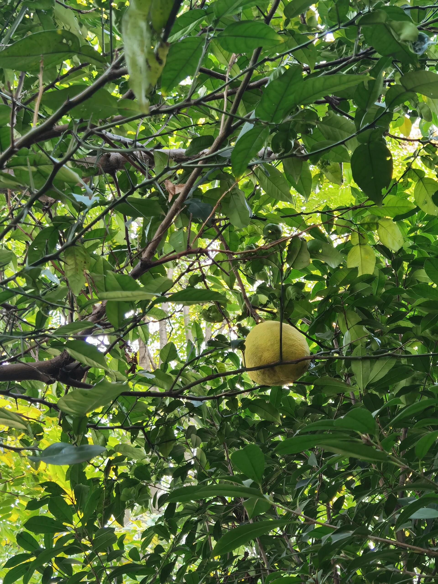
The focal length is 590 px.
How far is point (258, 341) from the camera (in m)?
0.902
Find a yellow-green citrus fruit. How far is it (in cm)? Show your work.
Location: (271, 353)
Opposite edges: (253, 328), (297, 378)
Size in pixels = sqrt((297 - 253)^2 + (378 - 328)^2) = 67 px
Physical size: about 10.2 cm
Depth = focal length * physical size / size in pixels = 590 * 10.2 / 67 = 89.8 cm
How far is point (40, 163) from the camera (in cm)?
74.2
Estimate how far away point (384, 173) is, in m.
0.723
